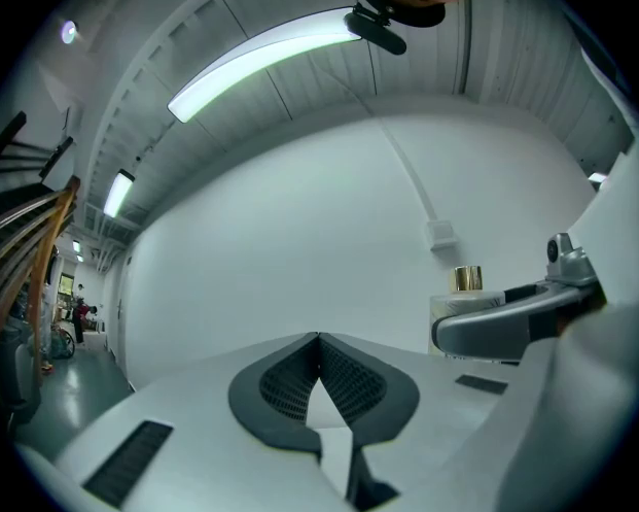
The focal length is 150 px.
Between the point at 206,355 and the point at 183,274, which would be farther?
the point at 183,274

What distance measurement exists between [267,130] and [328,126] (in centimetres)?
61.6

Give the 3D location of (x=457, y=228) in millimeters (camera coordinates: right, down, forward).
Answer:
(499, -102, 450)

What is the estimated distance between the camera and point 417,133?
0.648m

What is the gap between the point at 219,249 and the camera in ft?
2.465

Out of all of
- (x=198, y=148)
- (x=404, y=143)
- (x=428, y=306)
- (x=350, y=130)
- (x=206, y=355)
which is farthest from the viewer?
(x=198, y=148)

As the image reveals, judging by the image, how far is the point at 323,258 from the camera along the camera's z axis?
1.846ft

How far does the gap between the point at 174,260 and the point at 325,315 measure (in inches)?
45.63

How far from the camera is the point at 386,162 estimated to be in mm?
631

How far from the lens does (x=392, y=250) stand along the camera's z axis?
498 millimetres

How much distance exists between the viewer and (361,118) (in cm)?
81.0

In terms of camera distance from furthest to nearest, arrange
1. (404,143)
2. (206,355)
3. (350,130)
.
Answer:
(350,130), (404,143), (206,355)

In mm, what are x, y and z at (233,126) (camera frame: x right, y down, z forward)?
(-740, -1115, 1003)

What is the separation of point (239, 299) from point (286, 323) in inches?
9.93

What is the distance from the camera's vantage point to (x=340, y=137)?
0.786m

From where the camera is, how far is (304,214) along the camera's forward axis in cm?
65.6

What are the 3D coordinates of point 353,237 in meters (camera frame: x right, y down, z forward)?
(0.124, -0.068, 0.556)

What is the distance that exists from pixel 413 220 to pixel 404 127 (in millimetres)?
671

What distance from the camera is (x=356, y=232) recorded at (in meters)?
0.559

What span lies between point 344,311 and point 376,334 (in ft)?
0.398

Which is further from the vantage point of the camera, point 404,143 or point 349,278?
point 404,143

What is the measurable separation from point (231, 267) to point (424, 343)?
0.825 m

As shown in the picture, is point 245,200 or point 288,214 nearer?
point 288,214
